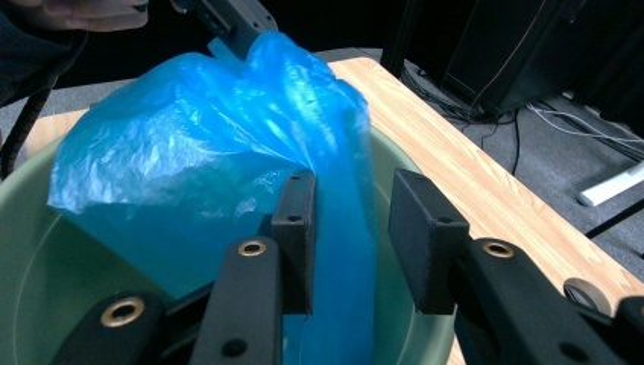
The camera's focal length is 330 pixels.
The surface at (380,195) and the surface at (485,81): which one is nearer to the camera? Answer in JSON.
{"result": "surface at (380,195)"}

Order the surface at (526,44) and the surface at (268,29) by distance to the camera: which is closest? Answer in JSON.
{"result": "surface at (268,29)"}

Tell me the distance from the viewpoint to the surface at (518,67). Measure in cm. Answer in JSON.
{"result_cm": 135.1}

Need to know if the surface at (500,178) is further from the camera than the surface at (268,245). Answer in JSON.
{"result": true}

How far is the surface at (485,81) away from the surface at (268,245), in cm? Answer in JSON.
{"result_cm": 161.2}

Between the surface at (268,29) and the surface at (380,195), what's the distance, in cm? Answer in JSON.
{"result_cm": 11.7}

